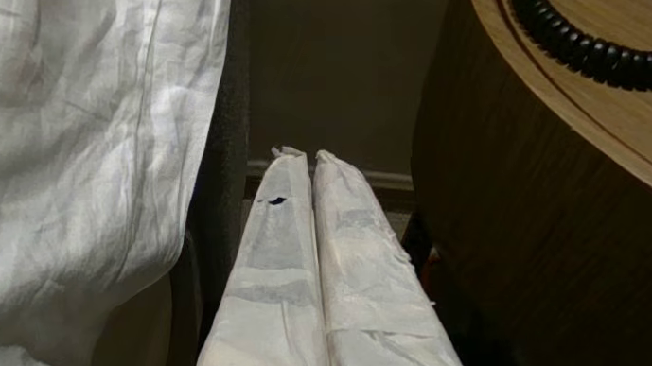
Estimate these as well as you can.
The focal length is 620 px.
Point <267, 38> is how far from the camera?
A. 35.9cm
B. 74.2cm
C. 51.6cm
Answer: B
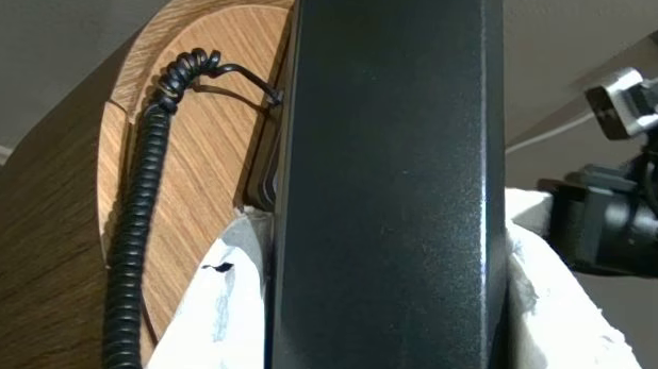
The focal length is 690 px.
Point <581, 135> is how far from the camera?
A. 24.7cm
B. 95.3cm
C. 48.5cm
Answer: B
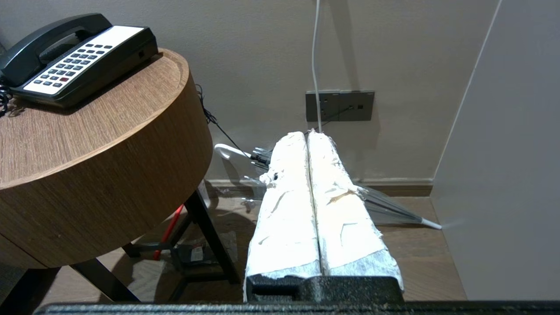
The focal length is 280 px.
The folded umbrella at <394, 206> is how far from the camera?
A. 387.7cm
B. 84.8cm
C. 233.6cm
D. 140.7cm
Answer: B
